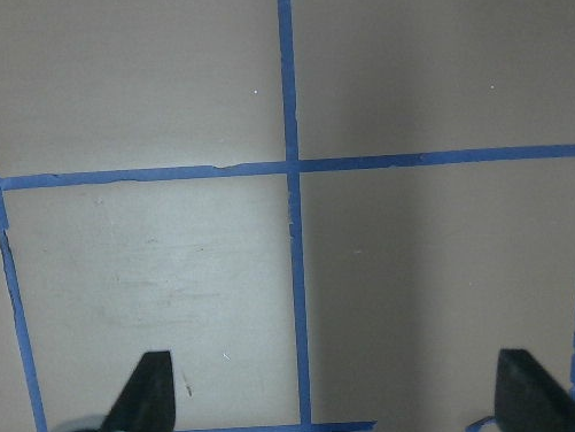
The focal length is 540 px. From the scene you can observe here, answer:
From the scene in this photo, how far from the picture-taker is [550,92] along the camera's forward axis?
40.4cm

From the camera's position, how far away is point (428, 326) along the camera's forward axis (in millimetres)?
449

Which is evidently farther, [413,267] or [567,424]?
[413,267]

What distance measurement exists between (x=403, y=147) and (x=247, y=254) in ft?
0.493

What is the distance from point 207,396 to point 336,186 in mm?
217

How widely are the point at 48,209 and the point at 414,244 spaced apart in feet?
0.969

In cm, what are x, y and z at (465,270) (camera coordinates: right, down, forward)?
(14.6, 4.5, 43.7)

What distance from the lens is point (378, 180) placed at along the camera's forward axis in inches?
16.62

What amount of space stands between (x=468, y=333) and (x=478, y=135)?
16.6 cm

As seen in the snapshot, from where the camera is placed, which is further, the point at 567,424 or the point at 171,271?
the point at 171,271

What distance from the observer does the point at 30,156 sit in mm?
423

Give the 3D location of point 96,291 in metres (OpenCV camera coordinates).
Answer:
(-0.158, 0.063, 0.447)

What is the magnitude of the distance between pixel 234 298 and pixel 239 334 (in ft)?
0.110

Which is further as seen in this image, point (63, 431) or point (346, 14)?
point (63, 431)

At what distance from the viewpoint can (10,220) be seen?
435mm

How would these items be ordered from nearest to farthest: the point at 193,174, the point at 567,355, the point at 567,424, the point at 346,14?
the point at 567,424 → the point at 346,14 → the point at 193,174 → the point at 567,355

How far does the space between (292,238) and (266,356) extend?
10.8 centimetres

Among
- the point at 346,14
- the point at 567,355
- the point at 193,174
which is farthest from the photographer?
the point at 567,355

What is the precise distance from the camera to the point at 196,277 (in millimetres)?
443

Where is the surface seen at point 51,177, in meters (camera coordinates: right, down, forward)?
(-0.186, -0.030, 0.426)

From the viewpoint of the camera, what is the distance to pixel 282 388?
465mm

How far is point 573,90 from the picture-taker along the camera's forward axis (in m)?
0.404

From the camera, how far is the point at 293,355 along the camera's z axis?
0.458 m
